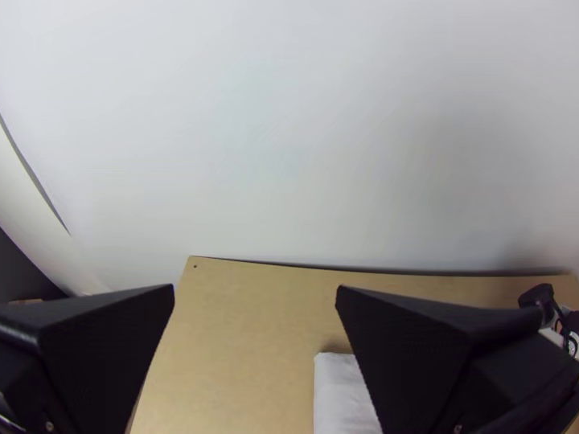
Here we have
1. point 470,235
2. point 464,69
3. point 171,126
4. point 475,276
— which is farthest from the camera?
point 475,276

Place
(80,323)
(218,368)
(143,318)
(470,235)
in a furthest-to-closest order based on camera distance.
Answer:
(470,235) > (218,368) > (143,318) > (80,323)

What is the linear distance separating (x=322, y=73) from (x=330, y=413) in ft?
1.629

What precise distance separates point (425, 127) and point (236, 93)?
254 millimetres

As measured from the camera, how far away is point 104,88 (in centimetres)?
30.8

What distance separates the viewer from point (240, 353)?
45.5 centimetres

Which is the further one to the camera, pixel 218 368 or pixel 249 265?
pixel 249 265

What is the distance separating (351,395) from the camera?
0.387m

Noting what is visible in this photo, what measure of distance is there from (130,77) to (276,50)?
202 mm

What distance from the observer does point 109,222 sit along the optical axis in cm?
54.2

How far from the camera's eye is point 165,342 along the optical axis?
1.499 feet

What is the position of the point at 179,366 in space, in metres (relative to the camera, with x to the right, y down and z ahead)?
(-0.193, 0.277, 0.427)

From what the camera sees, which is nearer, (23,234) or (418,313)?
(418,313)

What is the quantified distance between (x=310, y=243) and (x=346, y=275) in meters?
0.114

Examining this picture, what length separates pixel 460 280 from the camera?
0.553 m

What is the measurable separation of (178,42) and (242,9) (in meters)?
0.091

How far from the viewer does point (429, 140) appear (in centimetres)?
34.7

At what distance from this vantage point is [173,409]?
367mm

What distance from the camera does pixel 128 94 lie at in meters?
0.319

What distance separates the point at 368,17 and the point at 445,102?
0.148m

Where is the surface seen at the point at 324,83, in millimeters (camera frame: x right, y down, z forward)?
(46, -159, 306)

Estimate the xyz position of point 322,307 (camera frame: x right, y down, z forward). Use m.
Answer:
(0.068, 0.176, 0.522)
